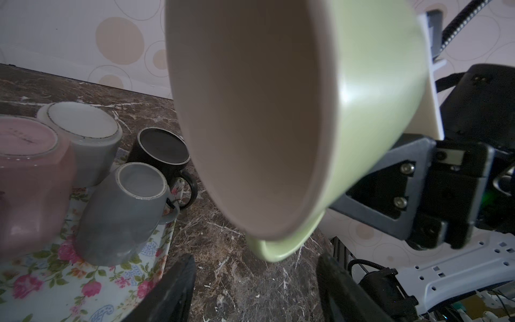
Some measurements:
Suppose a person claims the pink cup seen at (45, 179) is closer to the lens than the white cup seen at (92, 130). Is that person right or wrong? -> Right
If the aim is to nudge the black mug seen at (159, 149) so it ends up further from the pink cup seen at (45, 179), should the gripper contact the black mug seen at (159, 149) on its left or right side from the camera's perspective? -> Left
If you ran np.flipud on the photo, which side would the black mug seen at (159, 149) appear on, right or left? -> Left
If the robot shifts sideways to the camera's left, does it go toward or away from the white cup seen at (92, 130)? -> Toward
